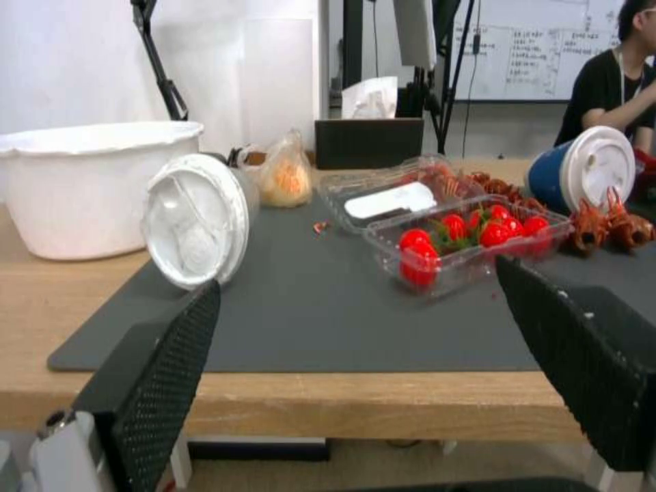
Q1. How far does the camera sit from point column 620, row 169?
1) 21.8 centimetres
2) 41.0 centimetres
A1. 2

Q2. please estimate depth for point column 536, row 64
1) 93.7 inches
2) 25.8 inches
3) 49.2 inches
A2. 1

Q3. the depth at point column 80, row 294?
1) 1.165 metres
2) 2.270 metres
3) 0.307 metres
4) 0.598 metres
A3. 3

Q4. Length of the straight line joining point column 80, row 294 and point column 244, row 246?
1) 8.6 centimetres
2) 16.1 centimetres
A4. 2

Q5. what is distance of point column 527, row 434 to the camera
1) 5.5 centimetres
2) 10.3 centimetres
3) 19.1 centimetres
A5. 3

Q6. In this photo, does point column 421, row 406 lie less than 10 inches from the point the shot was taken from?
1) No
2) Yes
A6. 2

